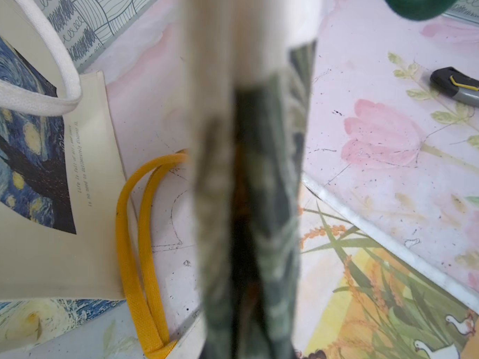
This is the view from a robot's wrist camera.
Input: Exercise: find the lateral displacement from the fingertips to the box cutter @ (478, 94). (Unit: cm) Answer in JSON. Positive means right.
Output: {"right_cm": 30.3}
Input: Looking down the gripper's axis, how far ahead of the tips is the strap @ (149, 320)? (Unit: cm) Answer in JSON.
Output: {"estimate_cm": 8.5}
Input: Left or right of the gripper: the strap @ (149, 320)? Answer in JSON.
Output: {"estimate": "left"}
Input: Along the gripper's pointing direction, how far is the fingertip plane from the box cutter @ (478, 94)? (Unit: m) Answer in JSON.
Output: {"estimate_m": 0.245}
